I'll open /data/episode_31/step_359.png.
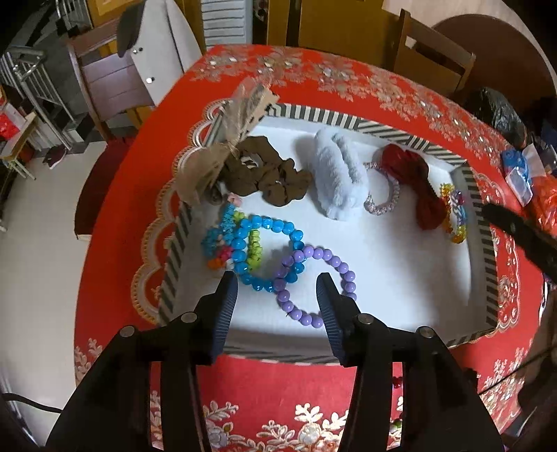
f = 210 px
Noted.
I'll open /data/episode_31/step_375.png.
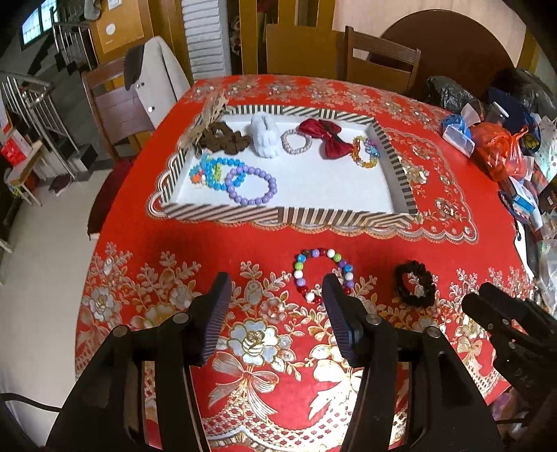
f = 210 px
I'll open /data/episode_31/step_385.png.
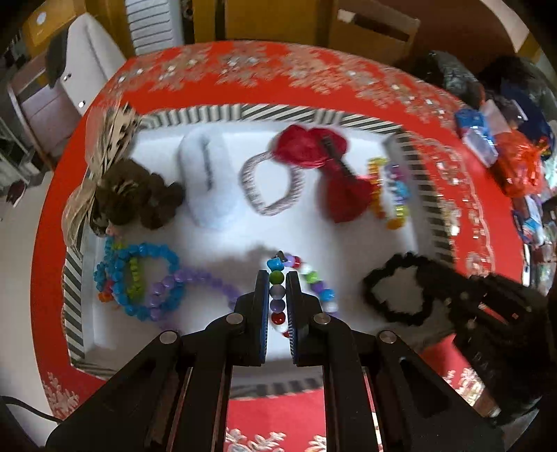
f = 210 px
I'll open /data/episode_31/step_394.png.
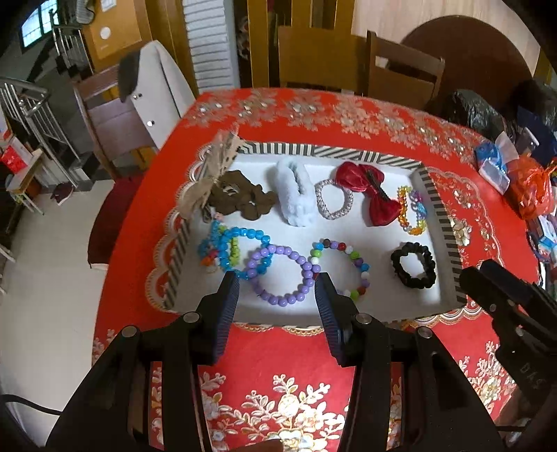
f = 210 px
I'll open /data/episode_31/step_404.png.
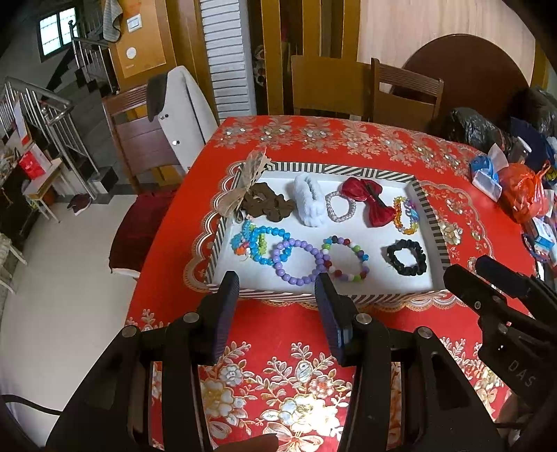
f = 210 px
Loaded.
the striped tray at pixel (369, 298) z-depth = 22 centimeters
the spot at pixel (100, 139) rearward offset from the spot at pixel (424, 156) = 107 centimeters
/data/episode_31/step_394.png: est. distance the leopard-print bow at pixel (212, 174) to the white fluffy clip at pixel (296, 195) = 10 centimeters
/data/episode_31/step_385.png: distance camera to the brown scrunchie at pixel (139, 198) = 14 centimeters
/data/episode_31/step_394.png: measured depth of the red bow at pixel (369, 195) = 27 centimeters
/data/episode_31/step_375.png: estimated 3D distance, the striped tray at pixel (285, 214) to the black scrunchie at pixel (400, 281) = 16 centimeters
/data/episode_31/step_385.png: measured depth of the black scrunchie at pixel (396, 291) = 17 centimeters
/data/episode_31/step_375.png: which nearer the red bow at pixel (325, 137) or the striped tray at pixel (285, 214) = the striped tray
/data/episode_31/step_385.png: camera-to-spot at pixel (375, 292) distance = 17 centimeters
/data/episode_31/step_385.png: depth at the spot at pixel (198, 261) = 16 centimeters
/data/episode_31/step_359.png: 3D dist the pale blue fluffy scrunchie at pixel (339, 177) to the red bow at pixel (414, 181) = 12 centimeters
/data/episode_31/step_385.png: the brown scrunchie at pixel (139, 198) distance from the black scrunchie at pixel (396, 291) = 23 centimeters
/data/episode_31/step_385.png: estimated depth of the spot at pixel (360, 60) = 34 centimeters
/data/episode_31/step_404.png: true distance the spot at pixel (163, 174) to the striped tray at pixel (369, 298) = 142 centimeters
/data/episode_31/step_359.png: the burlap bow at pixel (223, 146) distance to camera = 16 centimeters
